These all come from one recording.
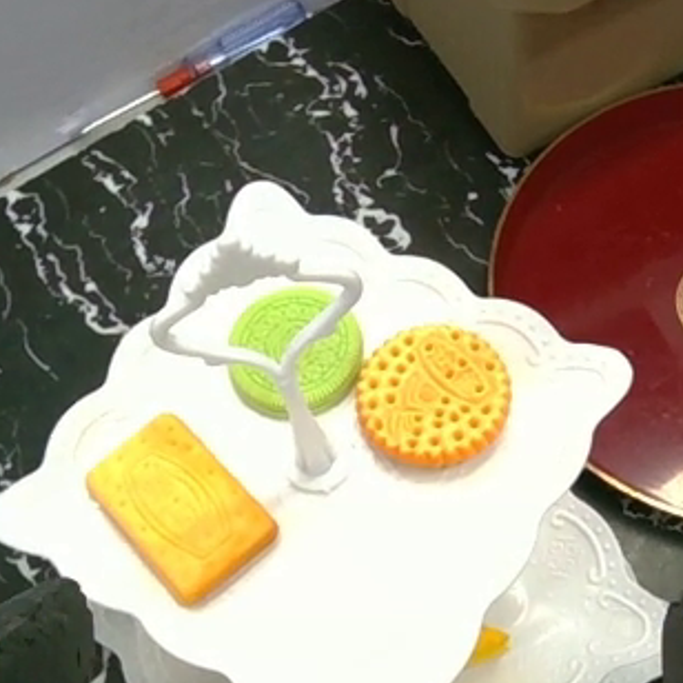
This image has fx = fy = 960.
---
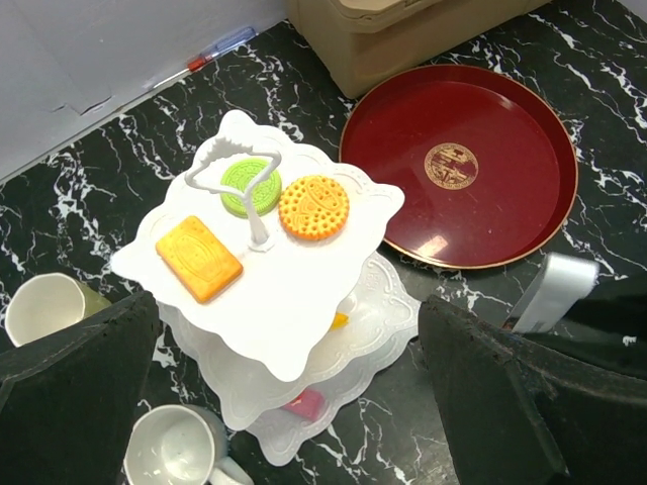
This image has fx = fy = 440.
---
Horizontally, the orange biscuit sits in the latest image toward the left.
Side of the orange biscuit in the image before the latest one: left.
